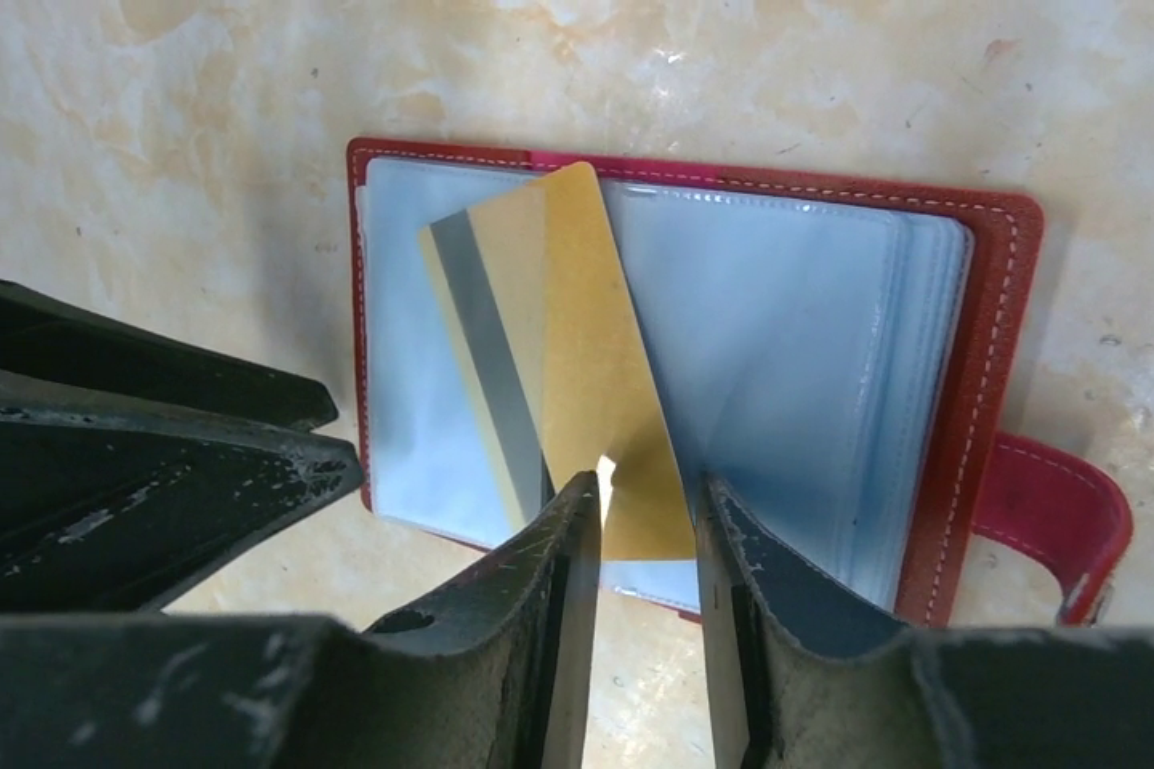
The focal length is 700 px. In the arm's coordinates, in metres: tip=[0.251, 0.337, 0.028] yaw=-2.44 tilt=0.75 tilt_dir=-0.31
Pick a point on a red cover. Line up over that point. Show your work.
Red cover: pixel (1008, 489)
Spot straight below the gripper: (655, 479)
Offset right in the picture ~ 0.069 m
Offset up in the picture ~ 0.009 m
Picture right, in the arm's axes = (cos(yaw), sin(yaw)) = (cos(-2.44), sin(-2.44)) = (-0.764, -0.645)
Picture up, in the arm's axes = (-sin(yaw), cos(yaw)) = (0.645, -0.764)
Move = offset right * picture right + offset up * picture up = 0.069 * (-0.764, -0.645) + 0.009 * (0.645, -0.764) = (-0.047, -0.051) m
New position = tip + move = (0.251, 0.337) + (-0.047, -0.051) = (0.204, 0.286) m
Distance to move = sqrt((-0.047)**2 + (-0.051)**2) = 0.069 m
Lined up to begin with (within 0.02 m)? 0.069 >= 0.02, so no
